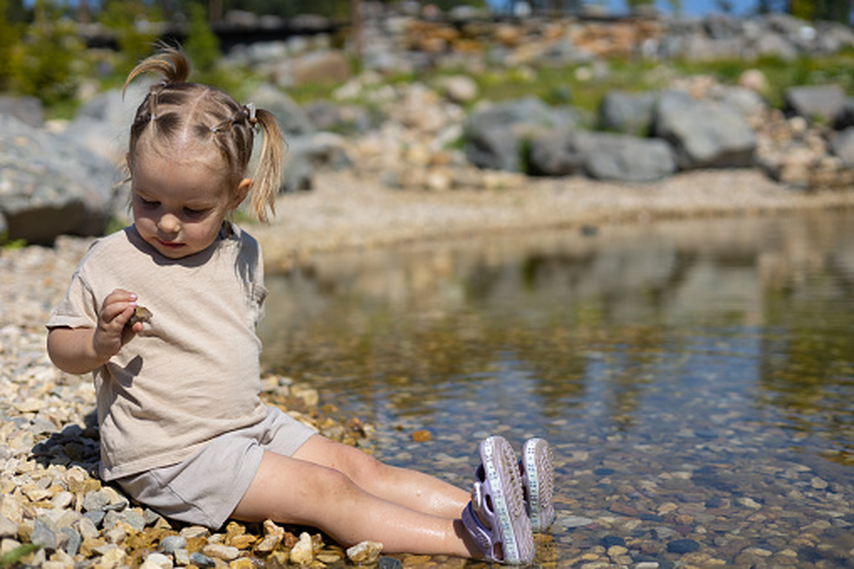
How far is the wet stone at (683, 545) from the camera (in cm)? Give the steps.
Edges: (666, 550), (699, 543)
True size ≈ 9.1 cm
Size in pixels = √((699 − 666)² + (550 − 543)²) = 34 px
Focal length ≈ 860 px
Depth = focal length × true size ÷ size in pixels = 860 × 9.1 ÷ 34 = 230.2 cm
